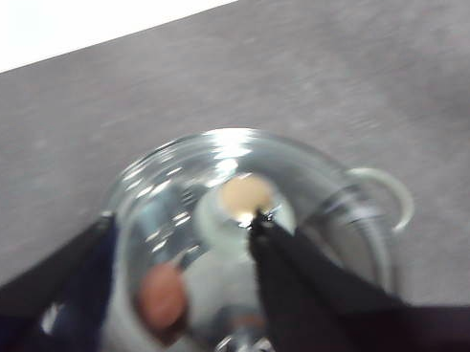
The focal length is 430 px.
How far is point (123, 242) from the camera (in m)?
0.368
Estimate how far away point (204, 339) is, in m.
0.327
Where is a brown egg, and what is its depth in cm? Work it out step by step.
Location: (163, 300)
Endpoints: (138, 302), (185, 294)
Span in pixels = √((185 − 138)² + (302 − 294)²) = 48 px
Real span ≈ 4.0 cm
Depth = focal length × real span ÷ span in pixels = 430 × 4.0 ÷ 48 = 35.8 cm
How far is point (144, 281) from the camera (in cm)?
36.7
